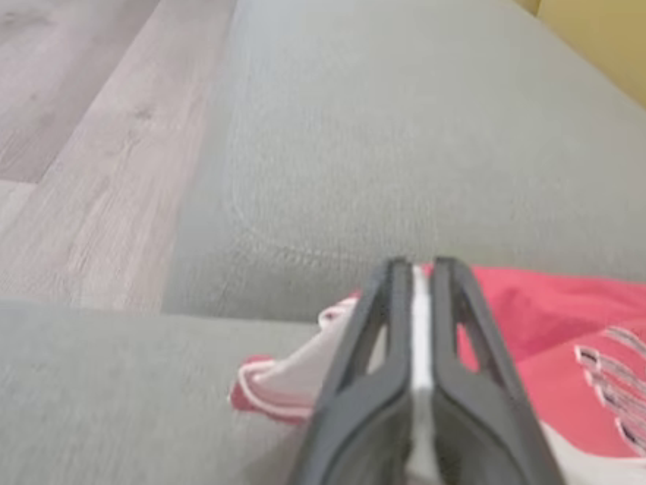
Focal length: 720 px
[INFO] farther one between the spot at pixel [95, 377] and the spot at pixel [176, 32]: The spot at pixel [176, 32].
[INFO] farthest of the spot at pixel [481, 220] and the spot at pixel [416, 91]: The spot at pixel [416, 91].
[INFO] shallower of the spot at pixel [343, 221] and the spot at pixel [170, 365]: The spot at pixel [170, 365].
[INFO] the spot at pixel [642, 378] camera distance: 28.9 cm.
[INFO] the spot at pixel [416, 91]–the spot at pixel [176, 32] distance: 136.3 cm.
